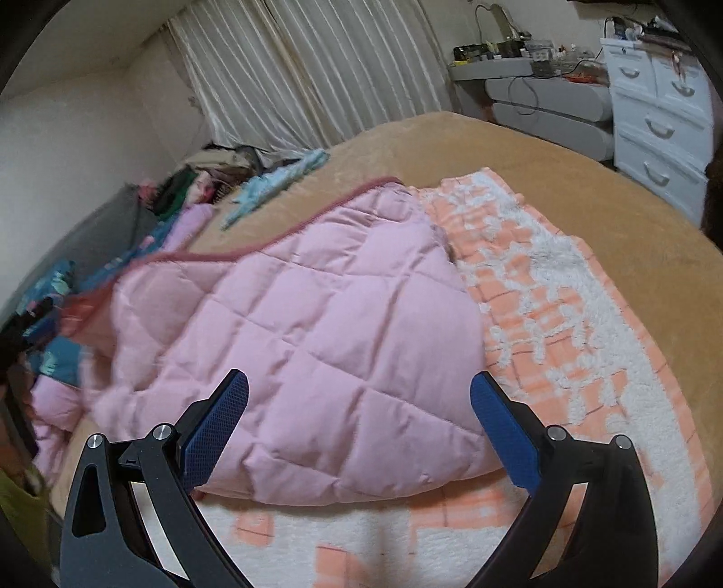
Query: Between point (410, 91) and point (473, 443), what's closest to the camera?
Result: Point (473, 443).
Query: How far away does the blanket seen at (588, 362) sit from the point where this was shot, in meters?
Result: 0.172 m.
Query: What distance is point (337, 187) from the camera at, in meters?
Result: 0.759 m.
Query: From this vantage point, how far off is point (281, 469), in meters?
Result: 0.146 m.
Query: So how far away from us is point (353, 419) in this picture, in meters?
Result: 0.148 m.
